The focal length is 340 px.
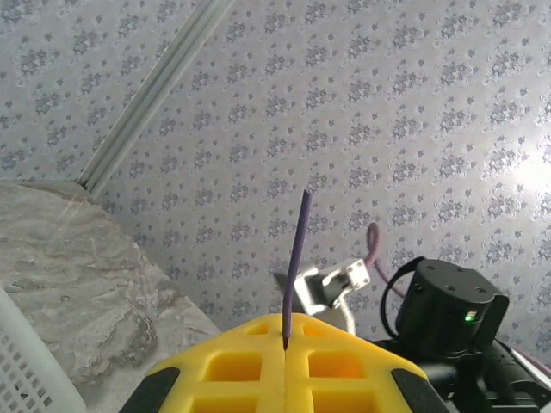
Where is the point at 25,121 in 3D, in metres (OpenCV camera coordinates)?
(-0.448, -0.150, 0.589)

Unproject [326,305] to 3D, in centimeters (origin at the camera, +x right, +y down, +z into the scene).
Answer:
(3.4, 7.2, 24.7)

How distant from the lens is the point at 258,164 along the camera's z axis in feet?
2.408

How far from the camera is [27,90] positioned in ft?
1.811

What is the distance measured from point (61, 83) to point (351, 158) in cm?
55.4

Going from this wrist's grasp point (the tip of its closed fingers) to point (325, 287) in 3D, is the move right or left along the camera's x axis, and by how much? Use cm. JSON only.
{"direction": "right", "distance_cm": 3.2}

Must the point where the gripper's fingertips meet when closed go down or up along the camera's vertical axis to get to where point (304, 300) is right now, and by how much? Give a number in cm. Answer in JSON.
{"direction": "down", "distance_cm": 3.2}

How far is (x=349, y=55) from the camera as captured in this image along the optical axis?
675 millimetres

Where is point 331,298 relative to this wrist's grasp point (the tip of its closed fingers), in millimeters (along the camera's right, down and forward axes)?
(37, 33, 155)

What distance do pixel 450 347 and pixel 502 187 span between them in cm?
49.2

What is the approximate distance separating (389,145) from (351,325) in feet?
1.622

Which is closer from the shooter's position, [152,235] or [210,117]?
[210,117]

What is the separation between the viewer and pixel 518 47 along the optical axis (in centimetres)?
60.4

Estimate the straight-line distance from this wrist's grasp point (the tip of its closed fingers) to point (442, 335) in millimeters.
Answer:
204

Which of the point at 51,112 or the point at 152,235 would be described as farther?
the point at 152,235

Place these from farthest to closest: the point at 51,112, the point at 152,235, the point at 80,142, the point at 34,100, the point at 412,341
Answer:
the point at 152,235 > the point at 80,142 > the point at 51,112 > the point at 34,100 > the point at 412,341

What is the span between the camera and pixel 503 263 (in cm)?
63.3

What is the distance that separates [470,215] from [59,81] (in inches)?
31.01

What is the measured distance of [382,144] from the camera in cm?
67.1

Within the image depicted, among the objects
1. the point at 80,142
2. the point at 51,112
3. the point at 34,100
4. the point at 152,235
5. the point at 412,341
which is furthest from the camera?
the point at 152,235

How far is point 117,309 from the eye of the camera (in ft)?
1.828

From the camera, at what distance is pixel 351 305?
0.706m

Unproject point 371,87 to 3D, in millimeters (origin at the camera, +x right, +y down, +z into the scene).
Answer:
(182, -238, 669)

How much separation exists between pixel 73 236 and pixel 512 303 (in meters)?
0.834

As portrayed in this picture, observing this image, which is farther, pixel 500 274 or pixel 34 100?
pixel 500 274

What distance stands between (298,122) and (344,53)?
0.164 metres

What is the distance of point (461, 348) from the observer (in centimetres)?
25.8
